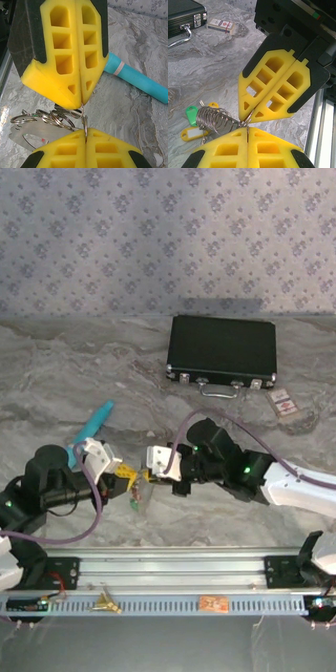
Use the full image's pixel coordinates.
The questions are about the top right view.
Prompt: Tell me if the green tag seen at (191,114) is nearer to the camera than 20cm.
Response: no

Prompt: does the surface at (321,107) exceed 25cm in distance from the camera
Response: yes

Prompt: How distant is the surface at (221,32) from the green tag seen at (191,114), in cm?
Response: 33.4cm

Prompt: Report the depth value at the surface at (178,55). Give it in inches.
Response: 14.1in

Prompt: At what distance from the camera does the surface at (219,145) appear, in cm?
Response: 6.9cm

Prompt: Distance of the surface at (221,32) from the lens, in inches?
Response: 18.9in

